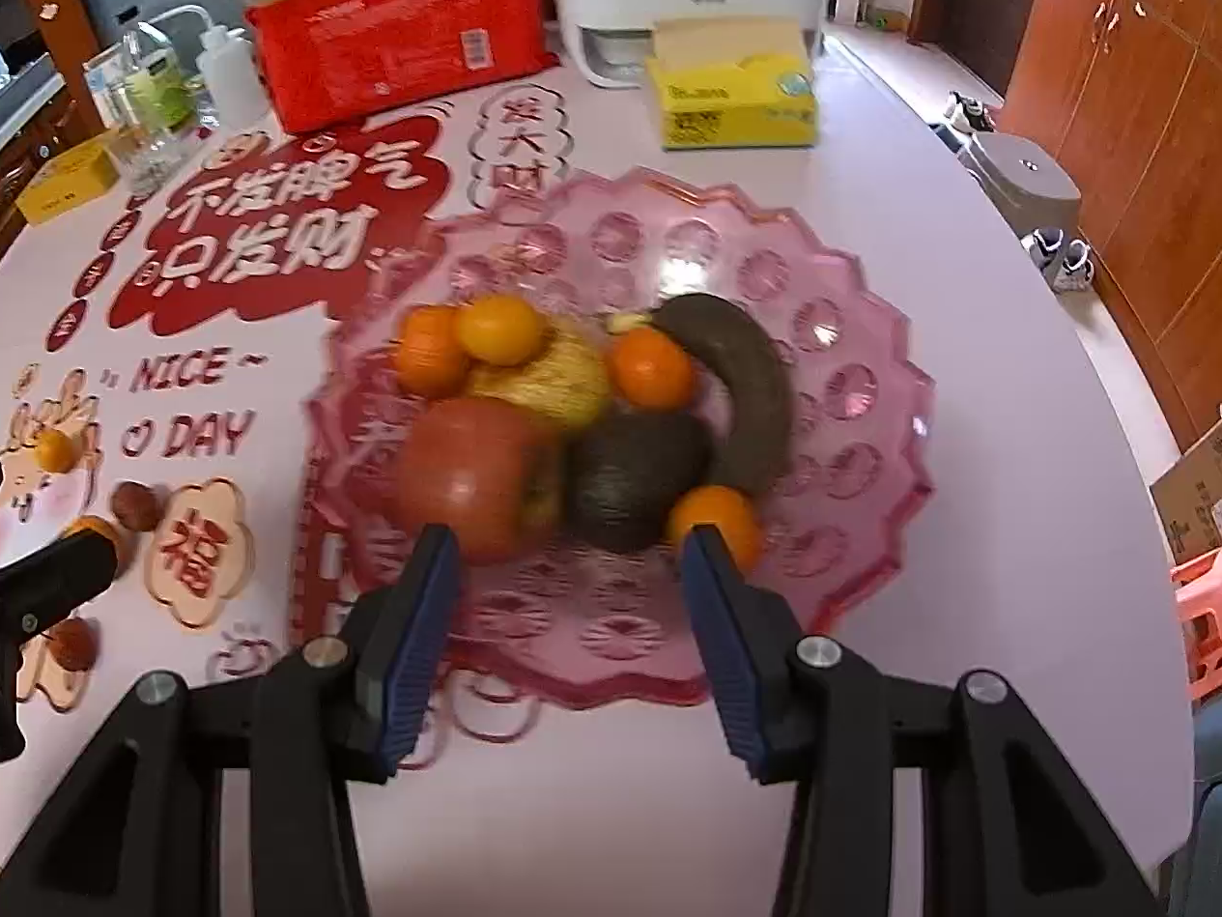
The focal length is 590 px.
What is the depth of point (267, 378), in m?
0.343
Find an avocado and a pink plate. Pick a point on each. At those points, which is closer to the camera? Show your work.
Avocado: pixel (634, 462), depth ≈ 23.6 cm
Pink plate: pixel (575, 623), depth ≈ 20.6 cm
Compare the depths: 20.6 < 23.6
Closer to the camera: pink plate
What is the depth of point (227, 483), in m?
0.300
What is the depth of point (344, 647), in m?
0.078
